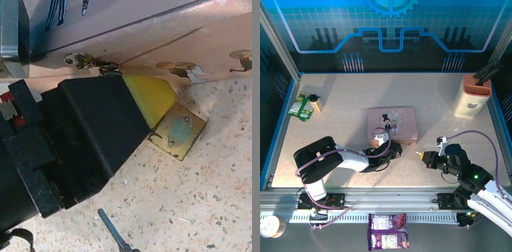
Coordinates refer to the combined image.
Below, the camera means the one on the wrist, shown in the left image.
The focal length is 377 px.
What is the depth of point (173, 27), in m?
0.17
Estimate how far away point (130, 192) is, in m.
0.28
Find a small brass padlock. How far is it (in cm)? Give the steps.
Position in the image: (179, 134)
Endpoints: (164, 151), (191, 111)
Span in the image = sqrt((191 - 164)^2 + (151 - 111)^2) = 48 px
Actual span ≈ 3.1 cm
Depth = focal length * actual span / span in the image = 377 * 3.1 / 48 = 24.3 cm
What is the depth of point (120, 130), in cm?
20.7
